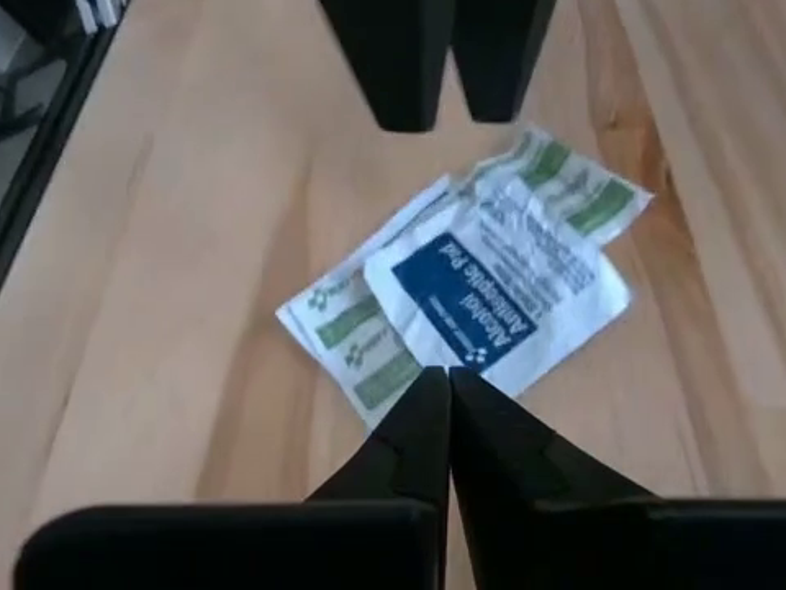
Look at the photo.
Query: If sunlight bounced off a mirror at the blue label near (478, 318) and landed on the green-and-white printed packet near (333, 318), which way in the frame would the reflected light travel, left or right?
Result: left
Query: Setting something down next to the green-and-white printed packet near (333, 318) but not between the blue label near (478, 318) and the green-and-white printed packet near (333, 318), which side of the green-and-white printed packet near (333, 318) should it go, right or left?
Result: left
